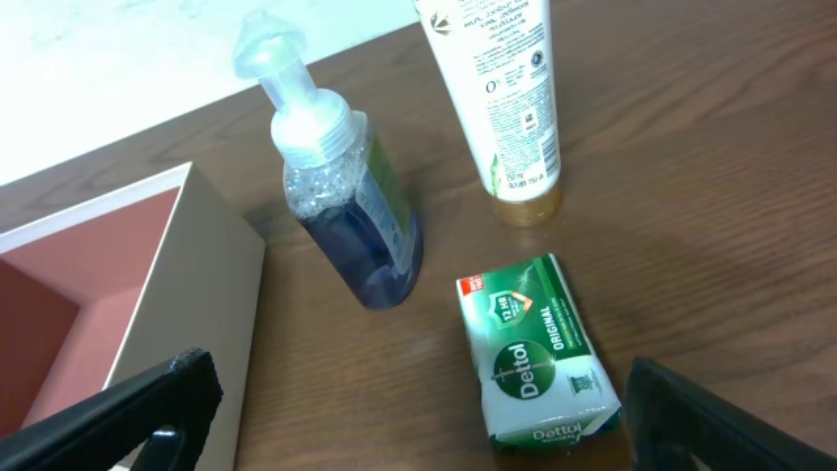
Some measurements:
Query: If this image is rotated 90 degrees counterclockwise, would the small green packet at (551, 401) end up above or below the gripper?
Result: above
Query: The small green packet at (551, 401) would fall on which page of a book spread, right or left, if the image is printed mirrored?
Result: left
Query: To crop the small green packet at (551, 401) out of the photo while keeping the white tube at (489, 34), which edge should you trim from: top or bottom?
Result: bottom
